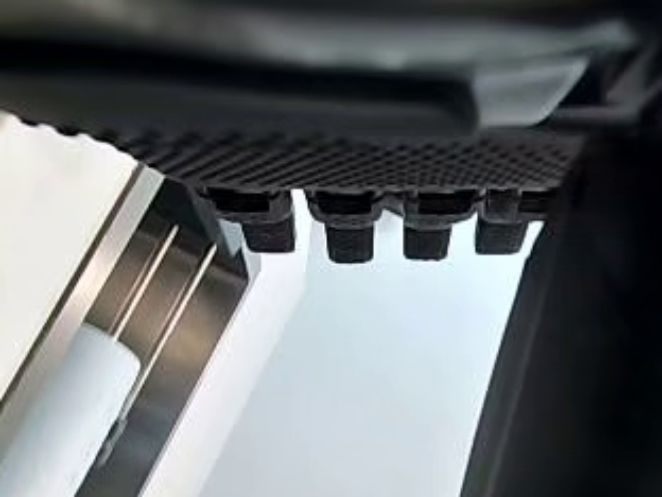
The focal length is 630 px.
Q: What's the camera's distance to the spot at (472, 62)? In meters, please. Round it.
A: 0.05 m
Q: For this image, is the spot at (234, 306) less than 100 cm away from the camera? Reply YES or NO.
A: YES
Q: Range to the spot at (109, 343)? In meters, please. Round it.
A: 0.35 m
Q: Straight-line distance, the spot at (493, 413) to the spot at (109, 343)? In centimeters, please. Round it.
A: 33 cm
